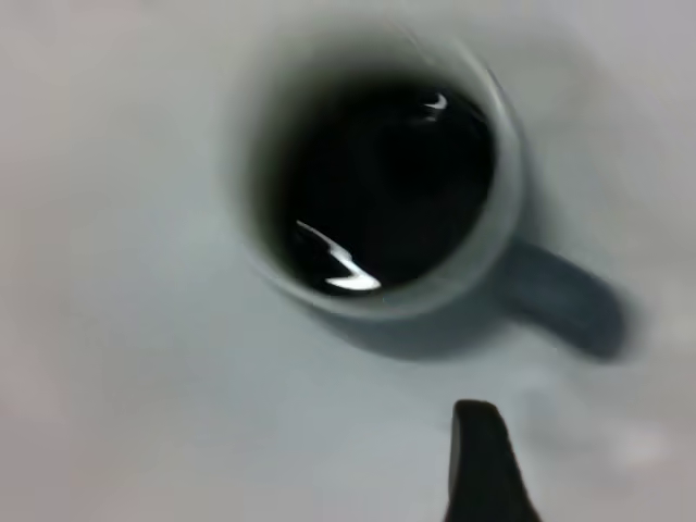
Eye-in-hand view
Prompt: Physically speaking, which is wider, the handle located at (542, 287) or the coffee?
[1] the coffee [2] the handle
Response: [1] the coffee

Prompt: What displacement of the coffee located at (387, 163), in camera-frame left/right, up/down and forward/back, would make it coincide with the handle located at (542, 287)?
[1] right: 6 cm, down: 5 cm, back: 3 cm [2] left: 6 cm, down: 5 cm, back: 3 cm [3] right: 6 cm, up: 5 cm, back: 3 cm [4] left: 6 cm, up: 5 cm, back: 3 cm
Response: [1] right: 6 cm, down: 5 cm, back: 3 cm

